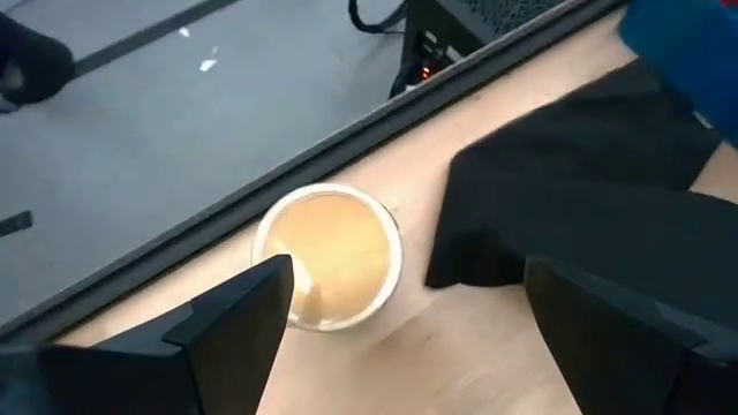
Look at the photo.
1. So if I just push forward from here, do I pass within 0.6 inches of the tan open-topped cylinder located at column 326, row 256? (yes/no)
No.
